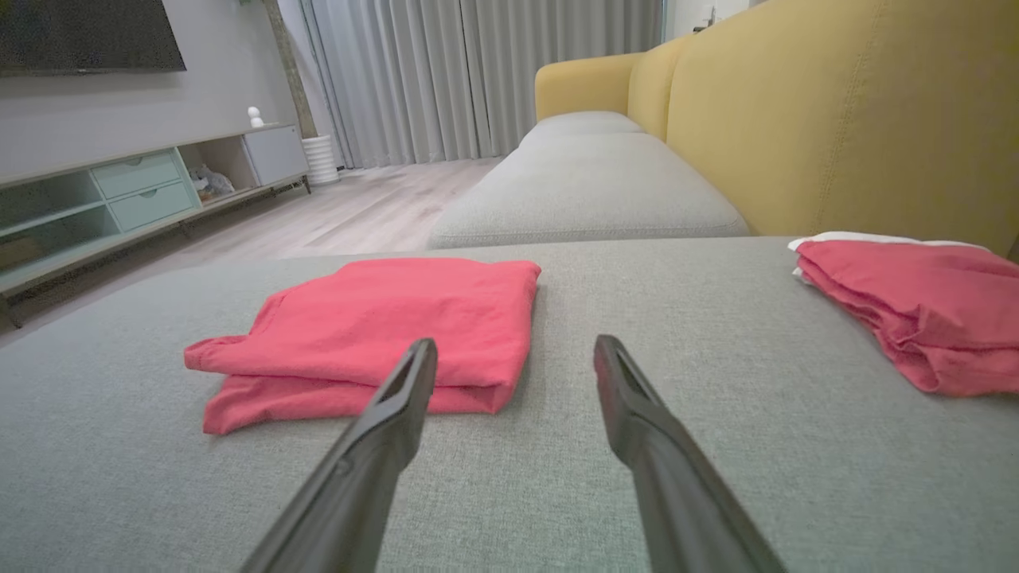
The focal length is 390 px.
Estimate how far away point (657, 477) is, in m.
0.070
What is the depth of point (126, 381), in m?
0.293
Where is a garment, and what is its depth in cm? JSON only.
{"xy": [383, 333], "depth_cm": 25.5}
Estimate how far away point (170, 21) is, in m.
2.158
